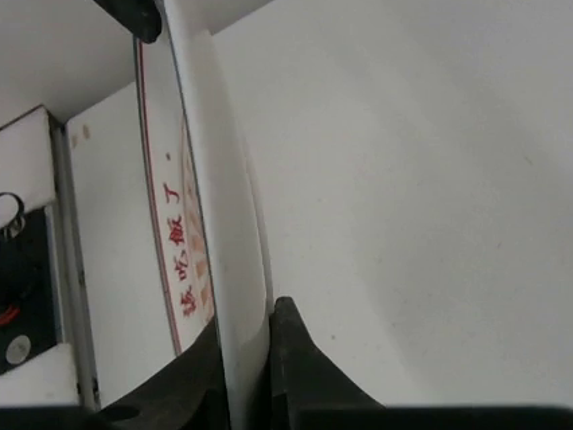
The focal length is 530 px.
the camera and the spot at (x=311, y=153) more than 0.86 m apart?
no
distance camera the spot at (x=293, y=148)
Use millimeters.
539 mm.
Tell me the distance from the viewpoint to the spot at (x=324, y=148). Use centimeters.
About 52.5 cm.
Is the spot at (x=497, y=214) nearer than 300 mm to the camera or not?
no
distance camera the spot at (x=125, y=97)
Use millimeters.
Roughly 702 mm.
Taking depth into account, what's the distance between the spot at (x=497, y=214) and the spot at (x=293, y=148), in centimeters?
Roughly 20.9 cm in a straight line.
